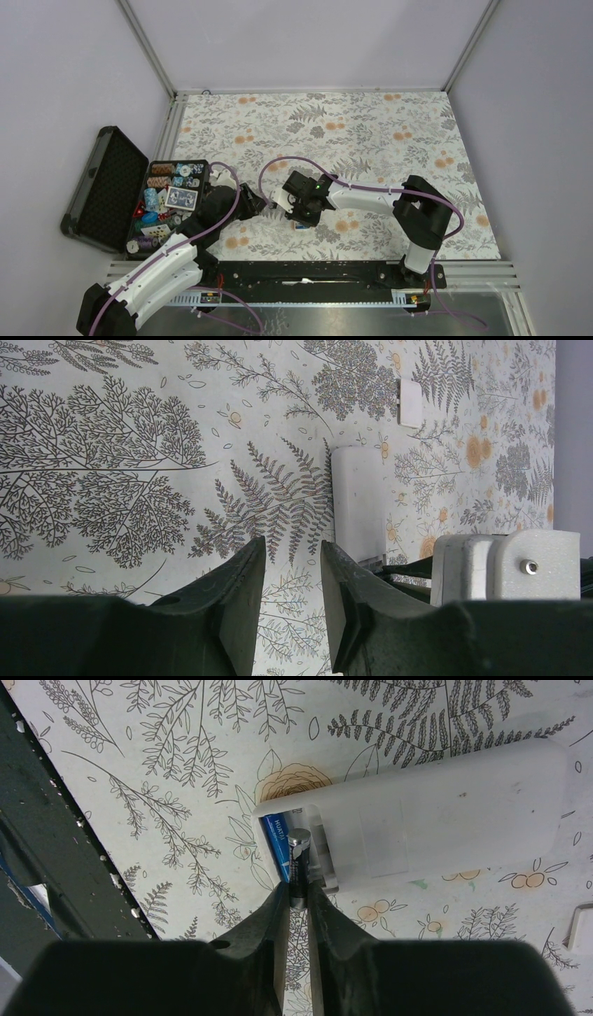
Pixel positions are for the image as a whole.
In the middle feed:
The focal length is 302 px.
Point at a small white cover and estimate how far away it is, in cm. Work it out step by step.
Location: (408, 402)
Opposite edges: (409, 380), (409, 428)
Apparent span = 428 − 380 = 48 px
Physical span ≈ 5.3 cm
Depth = focal length × physical span / apparent span = 302 × 5.3 / 48 = 33.3 cm
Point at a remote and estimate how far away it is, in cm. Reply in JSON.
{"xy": [358, 503], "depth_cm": 25.9}
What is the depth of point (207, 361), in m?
0.198
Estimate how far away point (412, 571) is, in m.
0.229
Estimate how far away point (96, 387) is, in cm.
16.2
